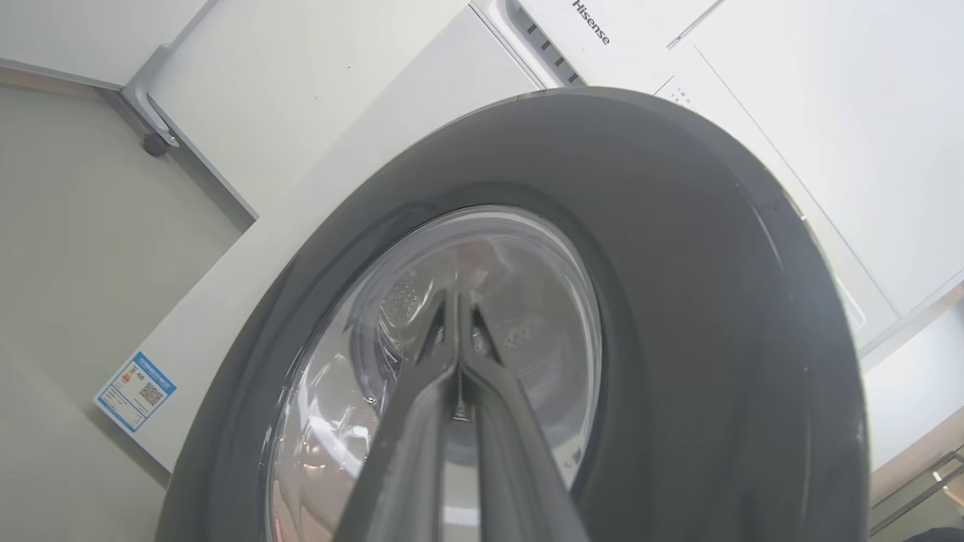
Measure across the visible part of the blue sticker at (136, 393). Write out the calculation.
Physical size ~ 6.0 cm
Edge pixels: (117, 374), (155, 411)
Apparent size = sqrt((155 - 117)**2 + (411 - 374)**2) = 53 px
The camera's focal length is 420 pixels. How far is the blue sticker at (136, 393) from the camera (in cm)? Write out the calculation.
Depth = focal length * physical size / apparent size = 420 * 6.0 / 53 = 47.5 cm
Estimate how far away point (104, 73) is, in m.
0.870
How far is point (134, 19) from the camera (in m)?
0.801
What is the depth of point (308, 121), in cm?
89.6
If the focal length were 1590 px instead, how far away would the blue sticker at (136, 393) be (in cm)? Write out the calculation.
Depth = focal length * physical size / apparent size = 1590 * 6.0 / 53 = 180.0 cm
